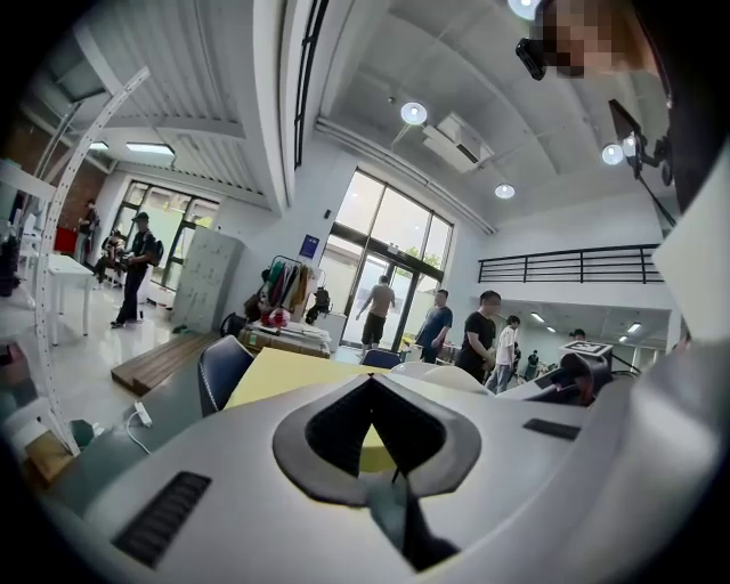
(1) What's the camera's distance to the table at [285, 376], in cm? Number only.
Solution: 66.4
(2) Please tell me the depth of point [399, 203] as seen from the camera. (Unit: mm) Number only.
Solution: 4497
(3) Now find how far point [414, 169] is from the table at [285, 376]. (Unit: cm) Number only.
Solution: 487.1
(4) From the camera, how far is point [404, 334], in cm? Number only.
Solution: 453.8
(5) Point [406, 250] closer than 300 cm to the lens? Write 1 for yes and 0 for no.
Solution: 0
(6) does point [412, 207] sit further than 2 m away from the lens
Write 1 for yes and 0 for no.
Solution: 1
